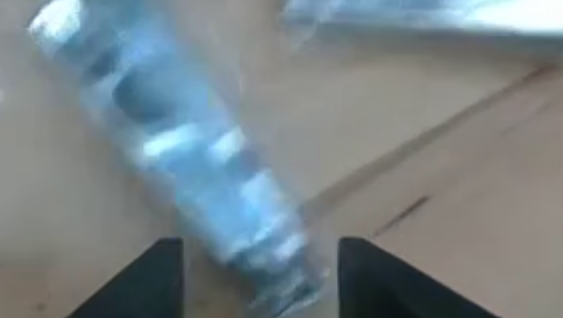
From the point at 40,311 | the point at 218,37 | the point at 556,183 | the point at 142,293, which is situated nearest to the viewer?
the point at 142,293

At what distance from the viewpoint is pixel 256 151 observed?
131 mm

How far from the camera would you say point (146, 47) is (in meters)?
0.122

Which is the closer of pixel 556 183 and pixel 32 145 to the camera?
pixel 32 145

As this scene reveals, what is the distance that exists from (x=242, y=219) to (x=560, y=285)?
76 millimetres

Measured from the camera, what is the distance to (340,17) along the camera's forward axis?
0.140m

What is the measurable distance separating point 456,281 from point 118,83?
0.081 m

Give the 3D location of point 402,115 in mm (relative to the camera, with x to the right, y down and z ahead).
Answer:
(26, -10, 144)

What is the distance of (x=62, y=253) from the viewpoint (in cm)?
11.4

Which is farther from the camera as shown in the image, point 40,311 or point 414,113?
point 414,113

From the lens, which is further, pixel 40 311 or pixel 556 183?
pixel 556 183

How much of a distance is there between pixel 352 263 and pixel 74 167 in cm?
5.5

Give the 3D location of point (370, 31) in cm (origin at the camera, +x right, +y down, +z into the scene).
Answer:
(1.9, -2.8, 14.5)

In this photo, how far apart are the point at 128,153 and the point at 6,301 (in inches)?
1.36

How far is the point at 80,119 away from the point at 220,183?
0.097 ft

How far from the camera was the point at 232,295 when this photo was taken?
12.3 cm

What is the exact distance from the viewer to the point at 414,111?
0.145 metres

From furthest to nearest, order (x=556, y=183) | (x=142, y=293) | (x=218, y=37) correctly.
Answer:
1. (x=556, y=183)
2. (x=218, y=37)
3. (x=142, y=293)

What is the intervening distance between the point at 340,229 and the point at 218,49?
0.044m

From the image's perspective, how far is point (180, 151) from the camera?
11.8 cm

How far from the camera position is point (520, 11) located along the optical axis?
5.77 inches

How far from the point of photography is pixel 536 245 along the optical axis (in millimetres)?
149

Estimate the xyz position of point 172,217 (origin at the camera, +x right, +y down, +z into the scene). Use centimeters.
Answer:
(-2.1, 1.1, 12.2)
